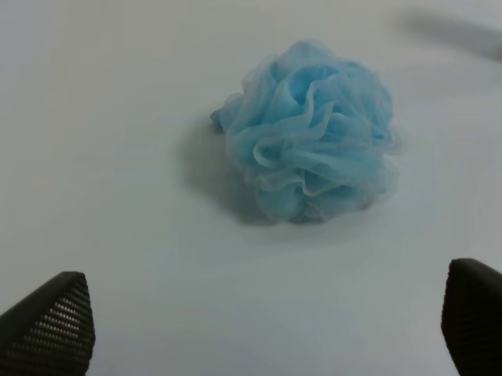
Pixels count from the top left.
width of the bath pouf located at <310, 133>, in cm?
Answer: Approx. 13.1 cm.
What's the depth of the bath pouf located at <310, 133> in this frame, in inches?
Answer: Approx. 13.5 in.
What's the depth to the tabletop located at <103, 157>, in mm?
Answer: Approx. 452 mm.
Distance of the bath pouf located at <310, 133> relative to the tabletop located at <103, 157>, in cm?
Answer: Approx. 21.3 cm.
